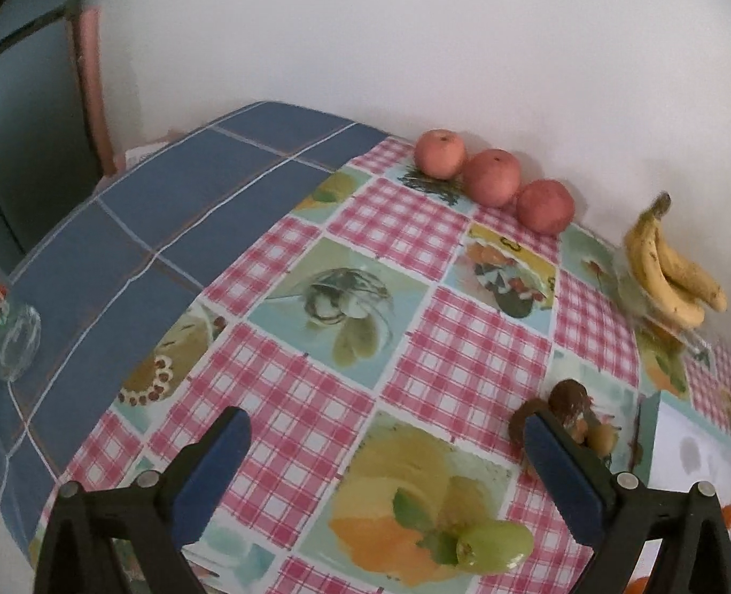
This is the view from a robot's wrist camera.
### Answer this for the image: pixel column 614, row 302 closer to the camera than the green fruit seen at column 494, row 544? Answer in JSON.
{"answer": false}

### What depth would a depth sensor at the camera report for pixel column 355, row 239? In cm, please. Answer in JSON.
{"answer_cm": 31}

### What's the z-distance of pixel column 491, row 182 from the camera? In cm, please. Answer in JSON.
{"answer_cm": 36}

